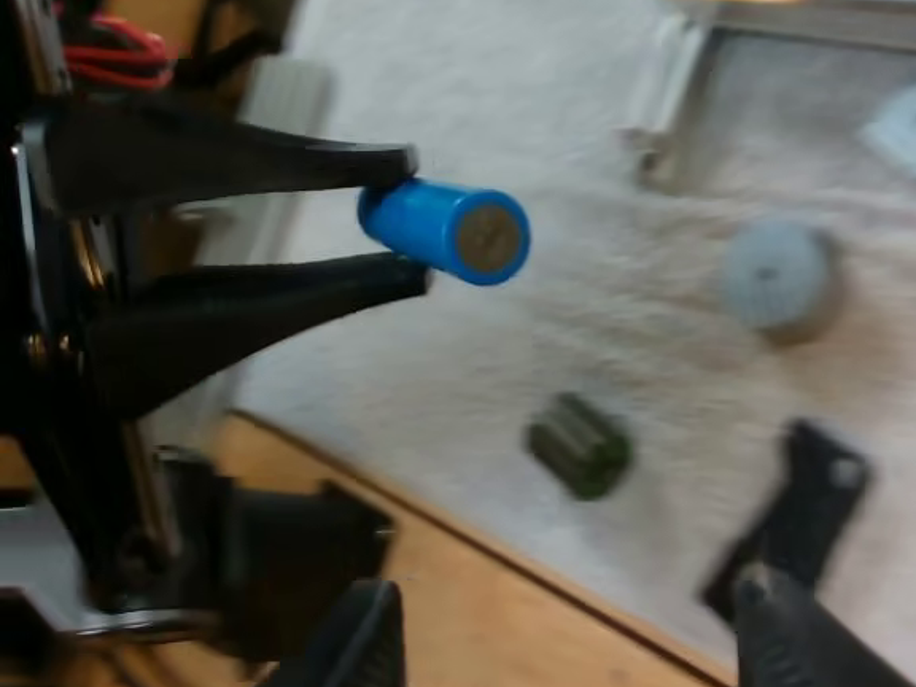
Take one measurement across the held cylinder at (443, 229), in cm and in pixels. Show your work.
Real span ≈ 1.7 cm
Opposite edges: (437, 269), (450, 186)
Span in pixels = √((450 − 437)² + (269 − 186)²) = 84 px
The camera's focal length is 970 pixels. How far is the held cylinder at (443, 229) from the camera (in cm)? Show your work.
Depth = focal length × real span ÷ span in pixels = 970 × 1.7 ÷ 84 = 19.6 cm
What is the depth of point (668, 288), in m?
0.49
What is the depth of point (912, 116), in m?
0.40
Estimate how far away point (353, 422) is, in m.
0.63
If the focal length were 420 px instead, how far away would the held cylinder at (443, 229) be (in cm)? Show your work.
Depth = focal length × real span ÷ span in pixels = 420 × 1.7 ÷ 84 = 8.5 cm
